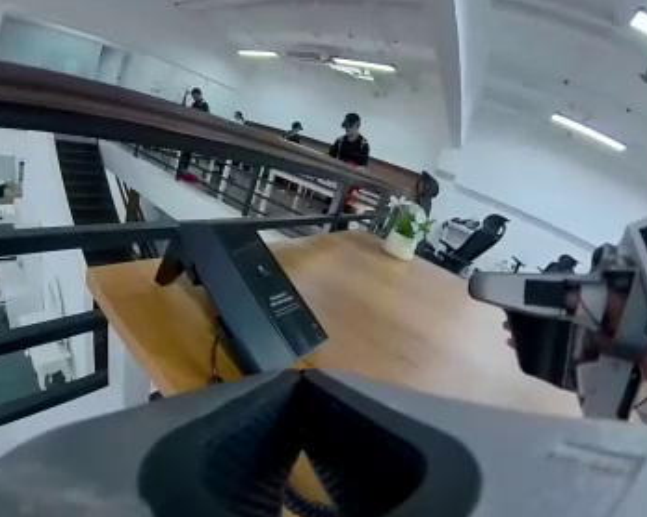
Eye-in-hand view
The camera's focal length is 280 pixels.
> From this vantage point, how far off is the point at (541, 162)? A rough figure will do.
Approximately 430 cm
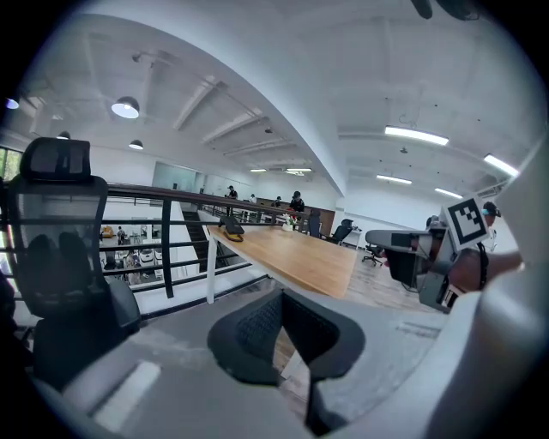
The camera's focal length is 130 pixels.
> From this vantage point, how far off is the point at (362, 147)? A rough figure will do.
Approximately 324 cm
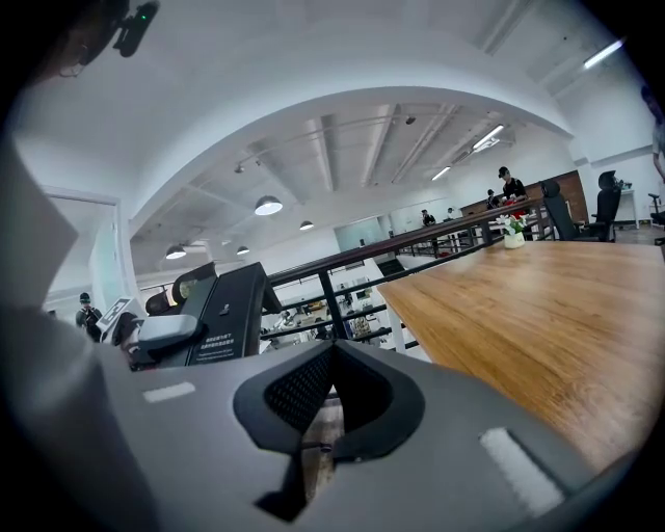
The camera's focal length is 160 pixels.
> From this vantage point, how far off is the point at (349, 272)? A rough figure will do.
Approximately 670 cm
